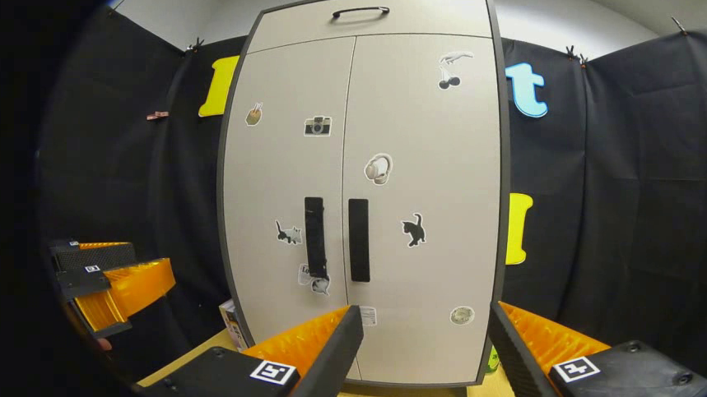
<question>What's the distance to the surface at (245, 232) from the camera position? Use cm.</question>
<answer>approx. 50.5 cm</answer>
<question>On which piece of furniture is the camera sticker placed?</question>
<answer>The camera sticker is on the left door of the cabinet.</answer>
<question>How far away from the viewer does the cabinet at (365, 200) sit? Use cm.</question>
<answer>approx. 38.9 cm</answer>
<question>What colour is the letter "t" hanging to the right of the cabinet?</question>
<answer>The letter "t" is blue.</answer>
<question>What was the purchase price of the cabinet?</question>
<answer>The photo does not show the price of the cabinet, so it cannot be determined.</answer>
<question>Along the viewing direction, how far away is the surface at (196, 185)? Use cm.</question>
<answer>approx. 93.5 cm</answer>
